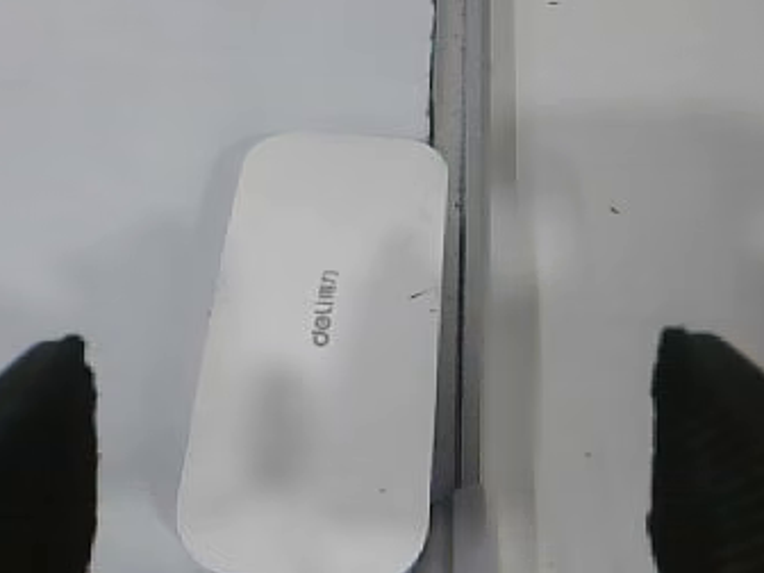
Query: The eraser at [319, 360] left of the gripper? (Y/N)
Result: Y
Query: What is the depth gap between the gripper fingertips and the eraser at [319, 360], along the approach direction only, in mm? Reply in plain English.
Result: The axial distance from the jaws to the eraser at [319, 360] is 147 millimeters.
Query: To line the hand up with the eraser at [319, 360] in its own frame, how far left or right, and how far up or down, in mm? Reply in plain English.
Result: The sideways and vertical offset from the gripper's axis to the eraser at [319, 360] is 11 millimeters to the left and 93 millimeters down.
